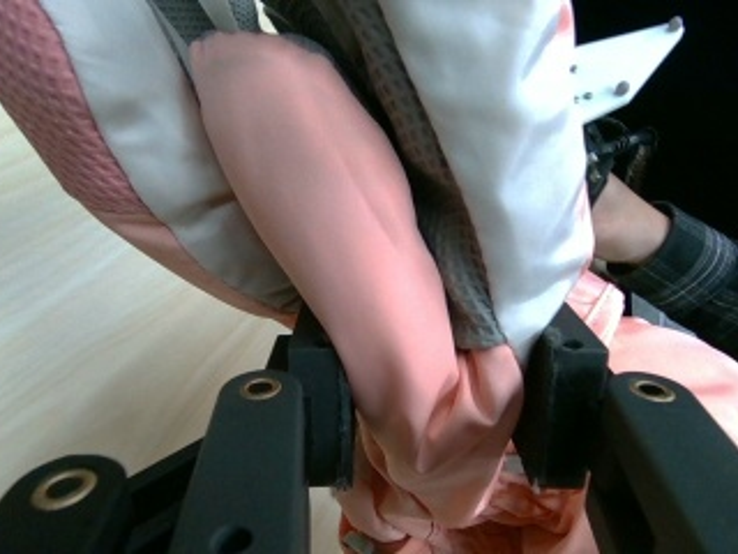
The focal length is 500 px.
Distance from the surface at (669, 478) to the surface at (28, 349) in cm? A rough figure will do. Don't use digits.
Twenty-one centimetres

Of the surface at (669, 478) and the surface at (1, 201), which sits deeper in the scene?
The surface at (1, 201)

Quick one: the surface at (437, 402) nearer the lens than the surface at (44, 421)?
Yes

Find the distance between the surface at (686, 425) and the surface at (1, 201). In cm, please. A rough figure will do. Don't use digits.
Twenty-five centimetres

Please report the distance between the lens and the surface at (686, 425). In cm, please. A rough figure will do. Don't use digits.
Six centimetres

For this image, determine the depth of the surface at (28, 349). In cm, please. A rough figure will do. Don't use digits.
Nineteen centimetres

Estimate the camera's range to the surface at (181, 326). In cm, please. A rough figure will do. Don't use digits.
Twenty-three centimetres

